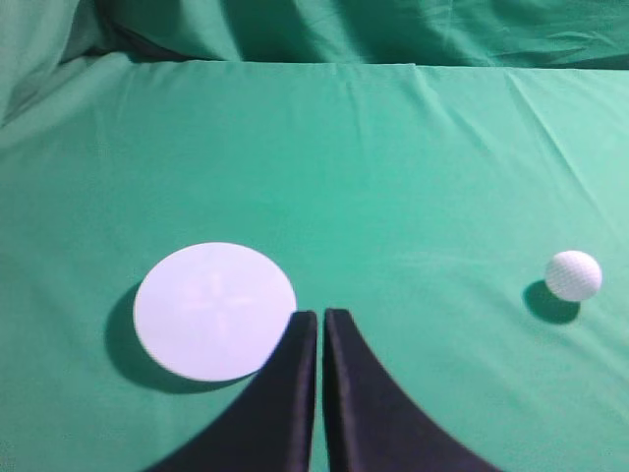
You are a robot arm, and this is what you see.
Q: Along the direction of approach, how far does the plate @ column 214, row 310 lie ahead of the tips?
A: Something like 211mm.
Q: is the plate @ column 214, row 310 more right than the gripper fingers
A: No
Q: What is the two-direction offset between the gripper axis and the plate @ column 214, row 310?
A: Go 78mm left and 120mm down.
